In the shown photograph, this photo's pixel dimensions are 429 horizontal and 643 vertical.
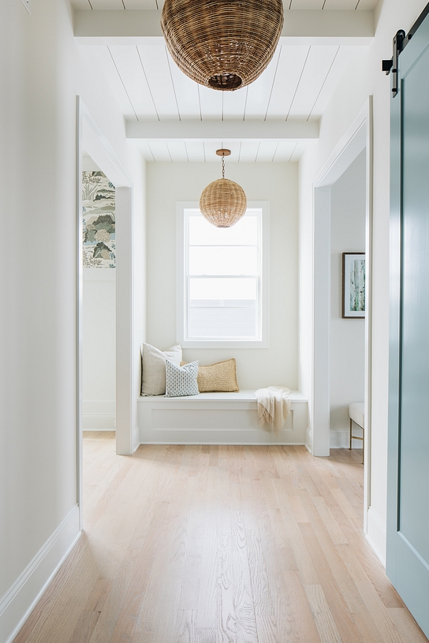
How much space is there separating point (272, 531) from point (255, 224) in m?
3.38

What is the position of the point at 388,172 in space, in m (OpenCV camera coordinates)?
(0.82, -0.70, 2.28)

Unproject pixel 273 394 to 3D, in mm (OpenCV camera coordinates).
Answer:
(557, 687, 4591)

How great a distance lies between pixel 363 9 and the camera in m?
2.52

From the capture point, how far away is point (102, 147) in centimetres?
323

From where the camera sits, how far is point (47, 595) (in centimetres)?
208

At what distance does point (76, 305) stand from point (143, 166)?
2785 mm

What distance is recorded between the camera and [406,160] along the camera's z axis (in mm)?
1976

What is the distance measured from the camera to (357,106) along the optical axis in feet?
9.23

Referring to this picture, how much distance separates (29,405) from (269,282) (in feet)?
11.5

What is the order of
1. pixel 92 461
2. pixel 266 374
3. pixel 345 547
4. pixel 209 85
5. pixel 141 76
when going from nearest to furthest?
pixel 209 85 < pixel 345 547 < pixel 141 76 < pixel 92 461 < pixel 266 374

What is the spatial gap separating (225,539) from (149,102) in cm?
303

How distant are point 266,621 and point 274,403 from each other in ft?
8.78

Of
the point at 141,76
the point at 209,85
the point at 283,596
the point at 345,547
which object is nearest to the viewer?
the point at 209,85

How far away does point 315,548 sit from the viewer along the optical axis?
2484 millimetres

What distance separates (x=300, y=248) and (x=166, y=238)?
1423mm

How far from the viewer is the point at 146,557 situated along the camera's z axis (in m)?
2.40

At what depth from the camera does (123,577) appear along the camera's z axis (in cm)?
221

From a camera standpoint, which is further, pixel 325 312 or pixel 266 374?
pixel 266 374

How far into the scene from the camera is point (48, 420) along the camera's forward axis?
222 cm

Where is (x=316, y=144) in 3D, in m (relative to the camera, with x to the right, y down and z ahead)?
(0.88, -1.51, 4.18)

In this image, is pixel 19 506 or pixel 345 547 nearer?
pixel 19 506

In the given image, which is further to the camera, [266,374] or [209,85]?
[266,374]
